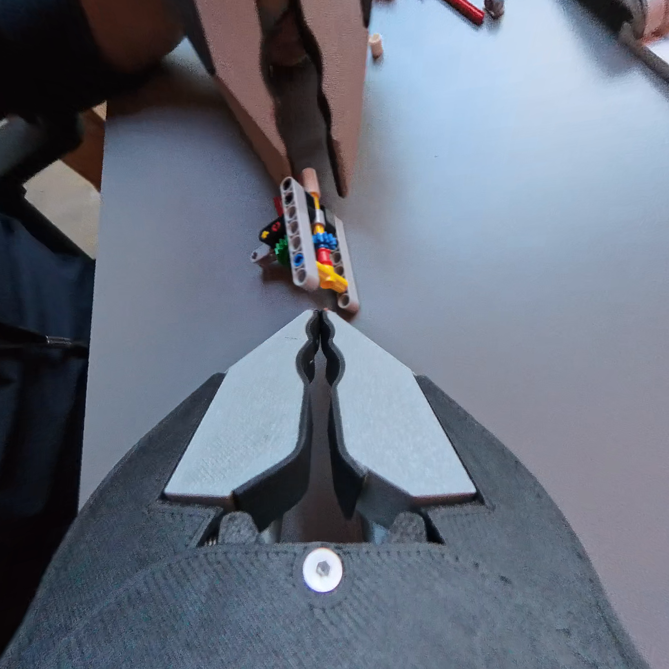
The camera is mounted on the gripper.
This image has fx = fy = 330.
Where along the depth axis is the surface at (621,339), counting from the camera?

Maybe 12.7 centimeters.

Where along the depth axis is the surface at (183,50), counting from the camera?

Maybe 28.7 centimeters.

Where along the depth axis is the surface at (280,482), counting from the camera?

Maybe 6.7 centimeters.

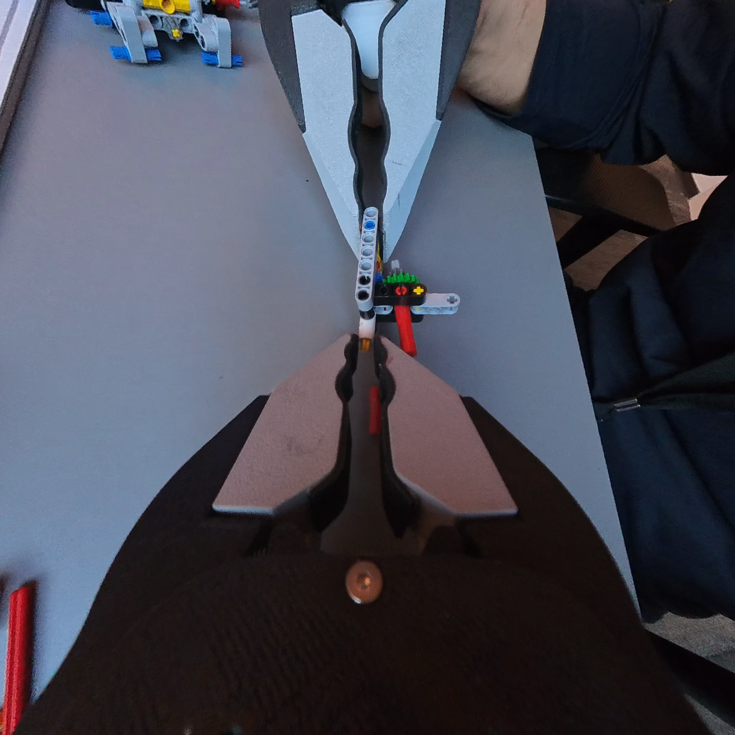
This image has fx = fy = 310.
Where along the depth axis is the surface at (407,299), counting from the camera?

Maybe 14.4 centimeters.

Where along the depth axis is the surface at (482,297), counting from the camera?

Maybe 21.2 centimeters.

Where along the depth axis is the surface at (497,716), counting from the camera?

Maybe 3.8 centimeters.

